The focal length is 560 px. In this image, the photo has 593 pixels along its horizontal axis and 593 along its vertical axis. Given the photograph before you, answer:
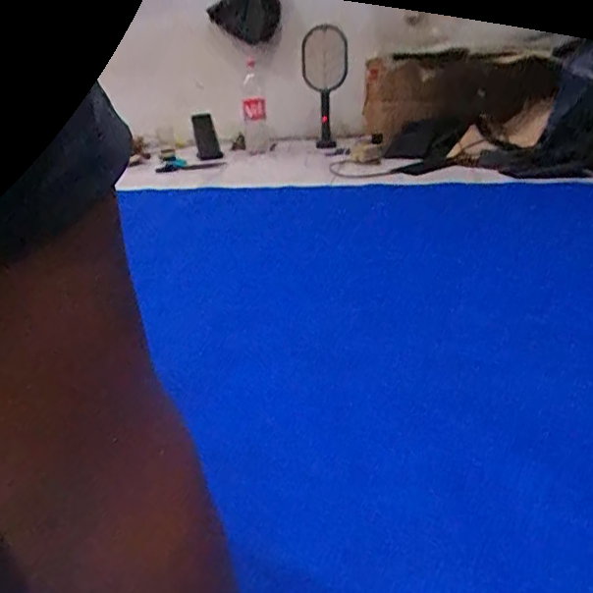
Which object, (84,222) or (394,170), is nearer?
(84,222)

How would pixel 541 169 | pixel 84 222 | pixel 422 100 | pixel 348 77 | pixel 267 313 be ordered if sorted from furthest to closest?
1. pixel 267 313
2. pixel 348 77
3. pixel 422 100
4. pixel 541 169
5. pixel 84 222

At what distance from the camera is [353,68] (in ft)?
5.365

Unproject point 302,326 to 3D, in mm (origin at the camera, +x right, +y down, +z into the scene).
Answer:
(21, 99, 1836)

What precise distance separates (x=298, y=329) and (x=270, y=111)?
2.422 feet

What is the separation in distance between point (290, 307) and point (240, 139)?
0.574 meters

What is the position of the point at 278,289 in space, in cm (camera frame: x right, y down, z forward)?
(-6.2, -2.5, 189.2)

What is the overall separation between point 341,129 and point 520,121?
0.650m

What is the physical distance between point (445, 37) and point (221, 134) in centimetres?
84.2

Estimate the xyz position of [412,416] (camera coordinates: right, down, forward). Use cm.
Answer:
(31.5, 32.5, 150.9)

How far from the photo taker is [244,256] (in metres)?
1.945

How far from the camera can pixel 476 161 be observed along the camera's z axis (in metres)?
1.465

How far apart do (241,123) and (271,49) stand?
0.920ft

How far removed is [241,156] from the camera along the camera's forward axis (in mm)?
1816

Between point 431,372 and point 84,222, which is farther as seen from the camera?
point 431,372

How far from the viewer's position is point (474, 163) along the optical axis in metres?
1.486

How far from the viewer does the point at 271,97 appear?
73.98 inches

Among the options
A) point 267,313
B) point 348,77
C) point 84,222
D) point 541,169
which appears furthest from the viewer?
point 267,313

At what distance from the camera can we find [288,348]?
184.1 centimetres

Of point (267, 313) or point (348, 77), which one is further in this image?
point (267, 313)

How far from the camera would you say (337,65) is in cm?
167.2

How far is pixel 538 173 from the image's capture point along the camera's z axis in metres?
1.303

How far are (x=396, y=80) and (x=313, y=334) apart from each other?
0.807 meters
